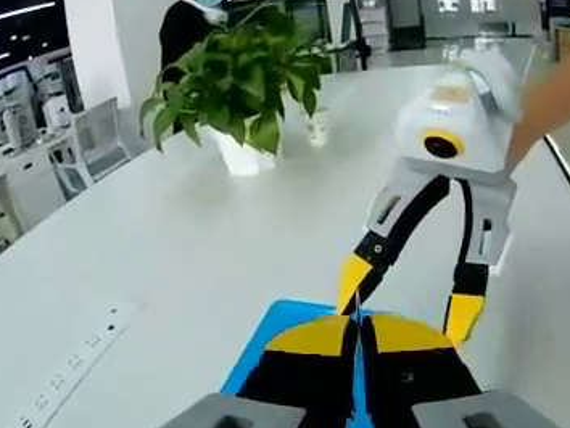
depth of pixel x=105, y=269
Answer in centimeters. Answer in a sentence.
Pixel x=105, y=269 appears at a camera distance of 53 centimeters.
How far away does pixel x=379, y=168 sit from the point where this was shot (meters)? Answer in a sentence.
From the lens, pixel x=379, y=168 is about 0.63 meters away.
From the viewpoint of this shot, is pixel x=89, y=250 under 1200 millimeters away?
Yes
